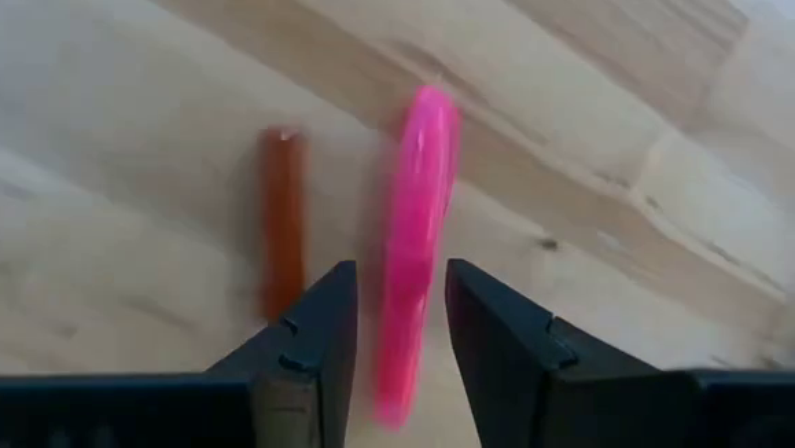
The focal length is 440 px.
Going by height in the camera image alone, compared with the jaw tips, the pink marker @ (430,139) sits higher.
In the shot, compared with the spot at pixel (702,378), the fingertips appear higher.
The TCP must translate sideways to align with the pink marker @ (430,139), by 6 mm to the right.
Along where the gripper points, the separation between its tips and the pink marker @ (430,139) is 12 mm.
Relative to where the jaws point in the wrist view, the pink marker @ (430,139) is 31 mm up.
